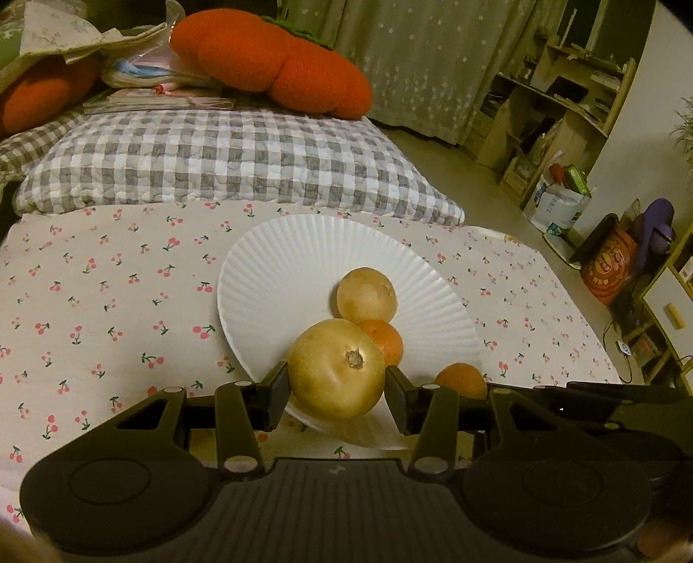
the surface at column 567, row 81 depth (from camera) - 138.9 cm
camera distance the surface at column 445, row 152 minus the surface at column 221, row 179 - 160.2 cm
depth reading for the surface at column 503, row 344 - 30.0 cm
